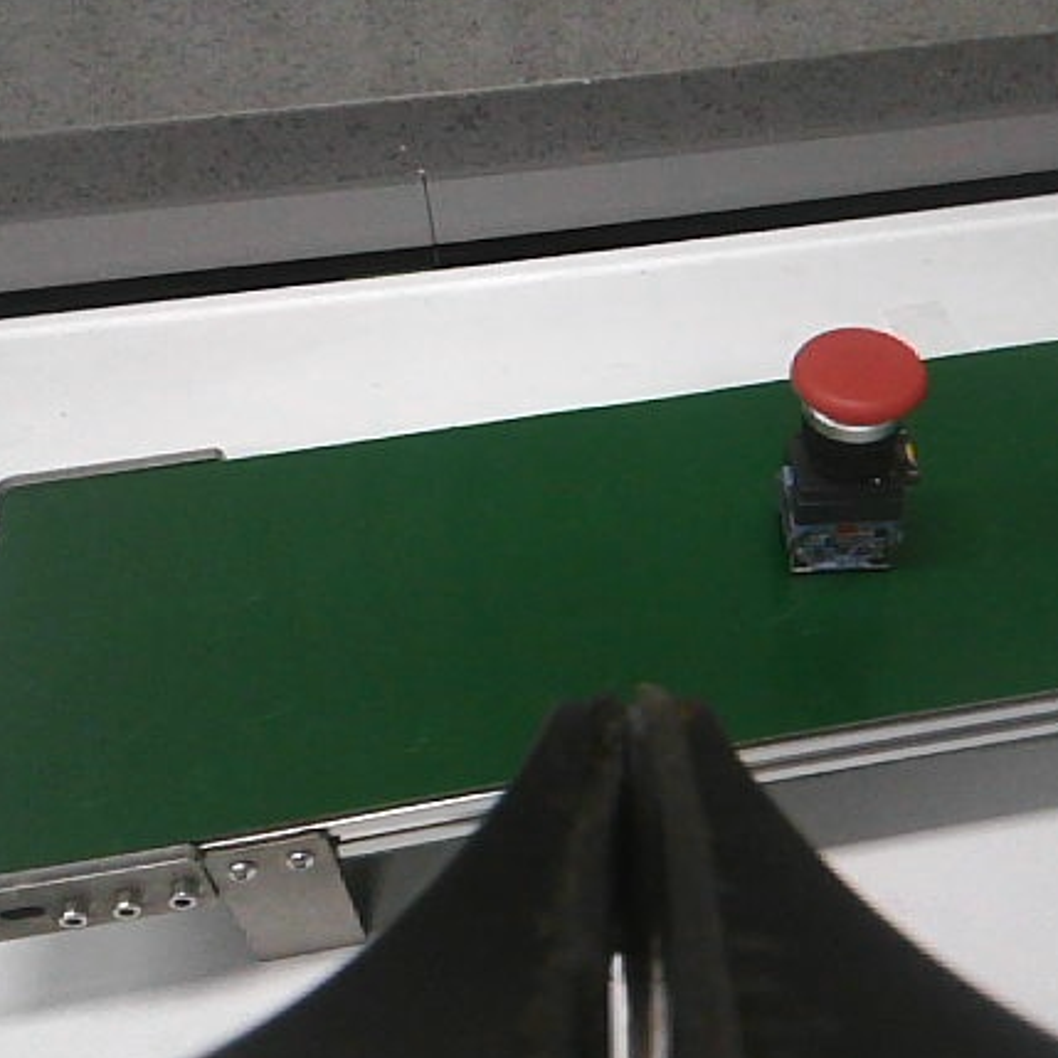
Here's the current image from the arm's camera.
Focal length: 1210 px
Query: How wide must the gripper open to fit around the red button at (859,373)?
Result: ~1.4 in
